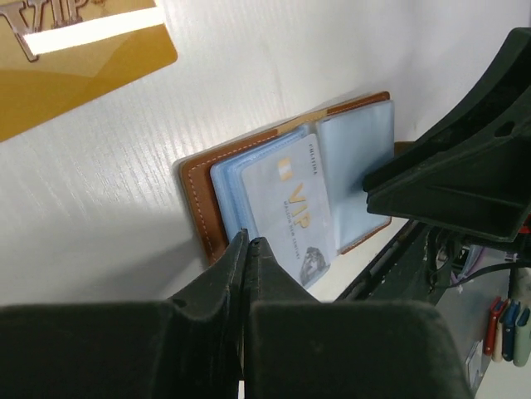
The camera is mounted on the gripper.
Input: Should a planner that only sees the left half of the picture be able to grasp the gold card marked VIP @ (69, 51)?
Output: Yes
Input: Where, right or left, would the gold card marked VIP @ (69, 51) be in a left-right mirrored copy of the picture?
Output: Right
